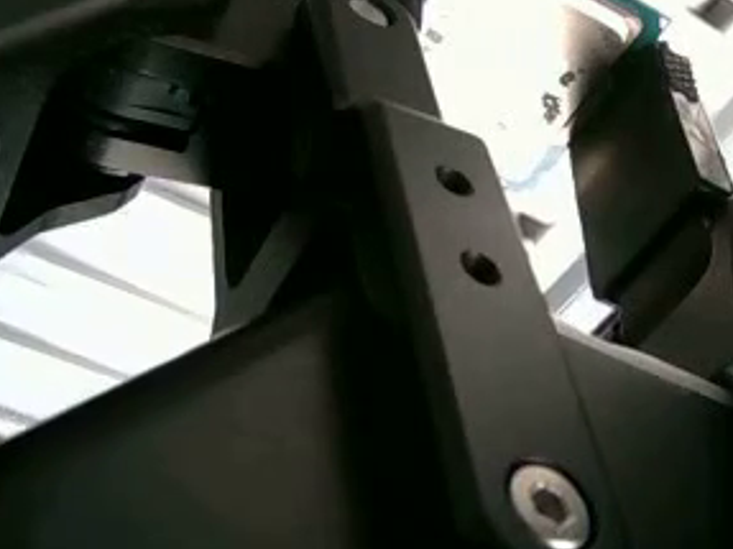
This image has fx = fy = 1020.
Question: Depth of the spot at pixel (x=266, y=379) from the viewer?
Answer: It's about 76 mm away.

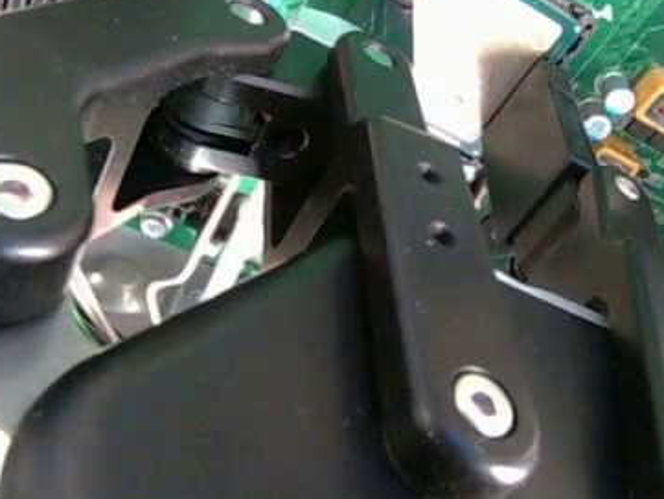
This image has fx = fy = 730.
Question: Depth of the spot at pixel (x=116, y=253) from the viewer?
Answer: It's about 216 mm away.

